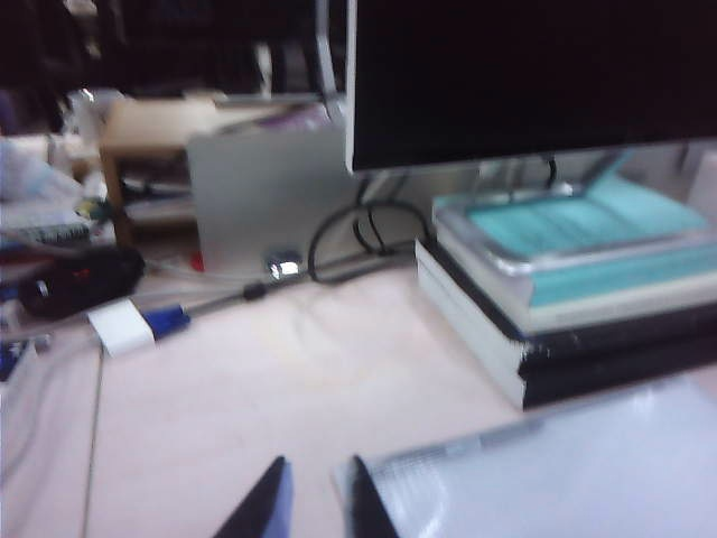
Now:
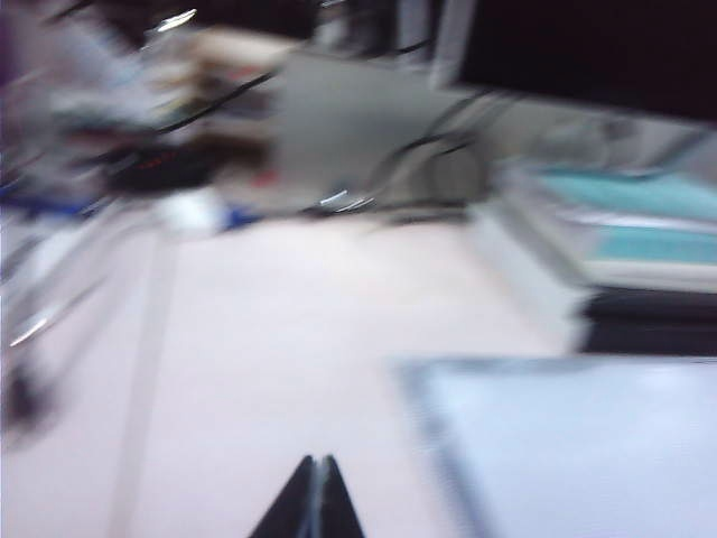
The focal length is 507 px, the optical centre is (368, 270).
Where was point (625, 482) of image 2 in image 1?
out of view
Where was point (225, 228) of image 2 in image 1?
[160, 334]
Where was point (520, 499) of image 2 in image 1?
out of view
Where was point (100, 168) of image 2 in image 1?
[20, 294]
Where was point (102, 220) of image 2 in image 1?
[28, 361]
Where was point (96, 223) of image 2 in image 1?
[22, 368]
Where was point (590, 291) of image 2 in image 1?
[537, 343]
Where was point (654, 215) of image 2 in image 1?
[591, 248]
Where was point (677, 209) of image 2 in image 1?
[617, 229]
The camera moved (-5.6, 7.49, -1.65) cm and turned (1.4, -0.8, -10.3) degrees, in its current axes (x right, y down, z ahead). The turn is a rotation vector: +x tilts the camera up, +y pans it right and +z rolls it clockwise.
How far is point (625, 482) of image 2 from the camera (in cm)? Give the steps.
Same point in image 1: out of view, so can't triangulate
Depth by eye ≈ 30.7 cm
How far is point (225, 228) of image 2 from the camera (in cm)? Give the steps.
Same point in image 1: (160, 334)
Lens distortion: small
With the camera's turn undone = (160, 334) rotated by (-1.4, 0.8, 10.3) degrees = (159, 309)
Disparity in y = 309 − 228 = 81 px
Pixels from centre = 309 − 270 = 39 px
Depth = (focal length × move down − pixels from centre × move ahead) ÷ disparity = (507 × 7.49 − 39 × (-1.65)) ÷ 81 = (3797.43 − (-64.35)) ÷ 81 = 3861.78 ÷ 81 = 47.7 cm
